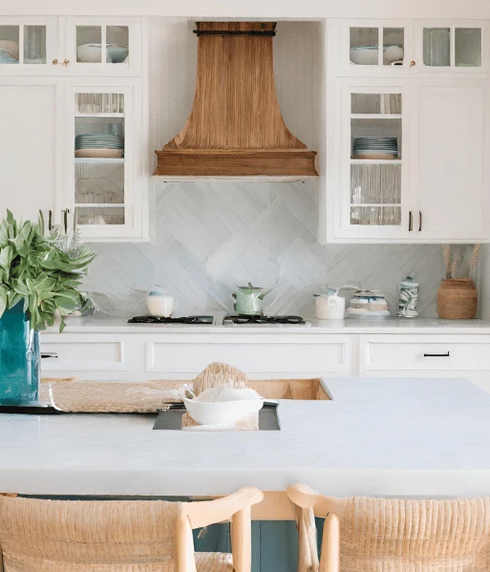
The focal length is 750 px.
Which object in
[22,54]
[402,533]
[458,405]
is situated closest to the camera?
[402,533]

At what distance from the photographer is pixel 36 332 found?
2.00 m

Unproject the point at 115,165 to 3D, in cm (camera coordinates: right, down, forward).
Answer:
(-68, -63, 392)

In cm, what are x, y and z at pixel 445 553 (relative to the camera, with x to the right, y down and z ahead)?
(35, 47, 131)

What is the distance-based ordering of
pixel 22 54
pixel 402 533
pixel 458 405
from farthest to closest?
pixel 22 54 > pixel 458 405 > pixel 402 533

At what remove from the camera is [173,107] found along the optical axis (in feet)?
13.9

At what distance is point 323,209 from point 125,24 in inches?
55.3

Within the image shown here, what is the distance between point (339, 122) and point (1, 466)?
2898 millimetres

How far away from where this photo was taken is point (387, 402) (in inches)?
81.9

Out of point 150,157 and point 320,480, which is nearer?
point 320,480

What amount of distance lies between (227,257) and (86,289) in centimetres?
84

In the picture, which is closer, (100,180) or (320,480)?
(320,480)

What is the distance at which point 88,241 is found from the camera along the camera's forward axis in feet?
12.9

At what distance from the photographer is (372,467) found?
1.44 meters

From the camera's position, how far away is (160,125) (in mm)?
4246

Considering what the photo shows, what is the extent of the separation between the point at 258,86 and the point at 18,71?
125 centimetres

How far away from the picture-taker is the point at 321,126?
4.02 m

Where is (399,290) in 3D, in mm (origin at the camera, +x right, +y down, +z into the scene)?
(882, 28, 4271)

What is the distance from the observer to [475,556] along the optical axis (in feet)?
4.33

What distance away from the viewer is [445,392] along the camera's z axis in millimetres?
2214

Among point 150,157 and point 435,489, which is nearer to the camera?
point 435,489

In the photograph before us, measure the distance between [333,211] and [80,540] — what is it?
113 inches

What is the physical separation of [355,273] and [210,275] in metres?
0.84
